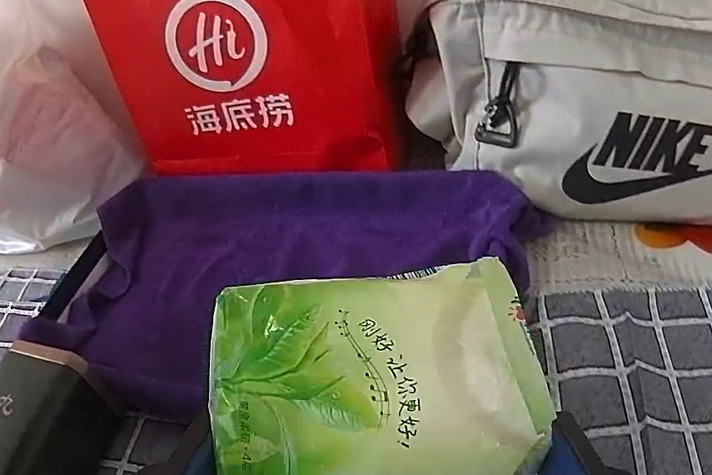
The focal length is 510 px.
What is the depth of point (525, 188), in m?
0.367
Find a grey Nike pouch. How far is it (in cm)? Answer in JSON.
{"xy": [618, 106], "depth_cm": 31.2}
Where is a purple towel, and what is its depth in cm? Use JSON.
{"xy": [183, 237], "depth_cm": 41.5}
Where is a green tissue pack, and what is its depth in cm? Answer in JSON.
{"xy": [355, 395], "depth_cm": 10.4}
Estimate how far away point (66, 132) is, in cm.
37.9
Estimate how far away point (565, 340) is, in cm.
29.9
